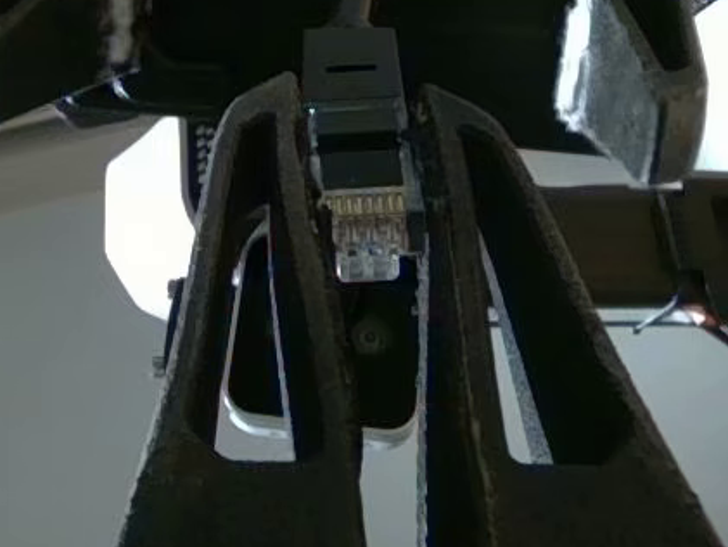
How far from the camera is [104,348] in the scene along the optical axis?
270.7cm

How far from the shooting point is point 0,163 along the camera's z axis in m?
3.079

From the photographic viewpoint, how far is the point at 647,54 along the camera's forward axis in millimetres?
187

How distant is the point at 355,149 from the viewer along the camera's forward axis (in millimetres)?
120

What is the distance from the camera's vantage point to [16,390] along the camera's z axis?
266.1cm
